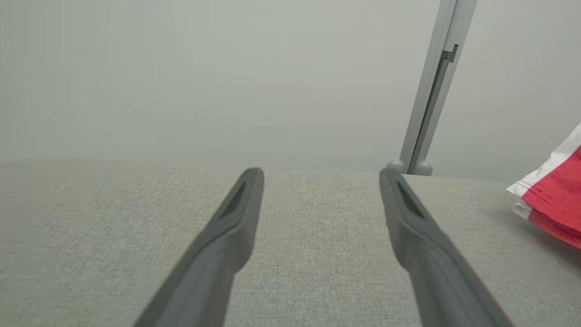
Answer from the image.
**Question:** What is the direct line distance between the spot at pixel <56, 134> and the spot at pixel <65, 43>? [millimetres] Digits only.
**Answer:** 203

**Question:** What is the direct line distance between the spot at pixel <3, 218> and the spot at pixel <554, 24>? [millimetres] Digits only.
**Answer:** 848

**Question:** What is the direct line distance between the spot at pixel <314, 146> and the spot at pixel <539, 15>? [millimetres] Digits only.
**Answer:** 512

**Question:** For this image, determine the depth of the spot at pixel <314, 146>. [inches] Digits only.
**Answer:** 26

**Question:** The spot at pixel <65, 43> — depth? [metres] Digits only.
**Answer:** 0.60

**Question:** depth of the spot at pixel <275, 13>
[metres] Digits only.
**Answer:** 0.55

